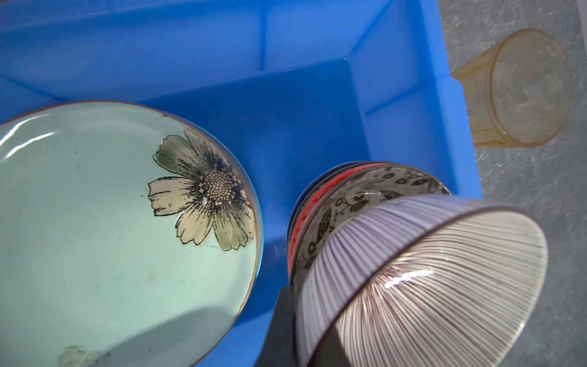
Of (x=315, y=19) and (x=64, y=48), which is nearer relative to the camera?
(x=64, y=48)

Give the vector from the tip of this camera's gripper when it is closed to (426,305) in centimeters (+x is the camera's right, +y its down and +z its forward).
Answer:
(7.6, 1.7, 2.6)

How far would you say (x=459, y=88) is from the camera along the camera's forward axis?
0.14m

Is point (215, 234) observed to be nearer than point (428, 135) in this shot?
No

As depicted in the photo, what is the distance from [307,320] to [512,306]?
111 millimetres

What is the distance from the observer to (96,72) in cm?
13.2

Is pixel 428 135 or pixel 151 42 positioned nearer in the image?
pixel 151 42

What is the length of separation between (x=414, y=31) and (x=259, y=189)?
0.17 m

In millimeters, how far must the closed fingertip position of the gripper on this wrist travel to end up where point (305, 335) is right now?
31

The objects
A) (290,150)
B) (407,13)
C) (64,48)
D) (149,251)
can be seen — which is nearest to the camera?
(64,48)

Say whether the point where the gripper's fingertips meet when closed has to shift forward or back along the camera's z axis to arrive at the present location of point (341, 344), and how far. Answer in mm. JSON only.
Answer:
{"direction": "back", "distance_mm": 32}

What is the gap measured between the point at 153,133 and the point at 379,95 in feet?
0.62

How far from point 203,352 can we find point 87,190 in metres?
0.14

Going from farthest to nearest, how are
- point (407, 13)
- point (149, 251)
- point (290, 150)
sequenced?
point (290, 150) > point (149, 251) > point (407, 13)

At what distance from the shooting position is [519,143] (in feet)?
0.52

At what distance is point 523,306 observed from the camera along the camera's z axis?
0.10 metres

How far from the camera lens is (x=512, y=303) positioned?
0.338ft

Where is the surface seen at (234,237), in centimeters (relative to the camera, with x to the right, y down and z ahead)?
(-5.3, 4.4, 17.2)

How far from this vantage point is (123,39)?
0.11 meters

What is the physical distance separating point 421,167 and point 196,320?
215 mm

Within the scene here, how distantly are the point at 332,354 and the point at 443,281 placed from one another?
0.303 ft

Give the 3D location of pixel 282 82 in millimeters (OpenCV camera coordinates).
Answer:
(-14, -92, 207)

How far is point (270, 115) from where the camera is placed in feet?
0.68

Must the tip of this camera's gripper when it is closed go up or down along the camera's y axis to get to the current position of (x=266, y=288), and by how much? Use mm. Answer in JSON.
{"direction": "down", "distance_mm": 52}

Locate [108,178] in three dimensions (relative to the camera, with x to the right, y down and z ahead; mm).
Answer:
(-142, -1, 155)

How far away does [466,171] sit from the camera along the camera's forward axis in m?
0.14

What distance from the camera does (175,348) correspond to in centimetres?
16.3
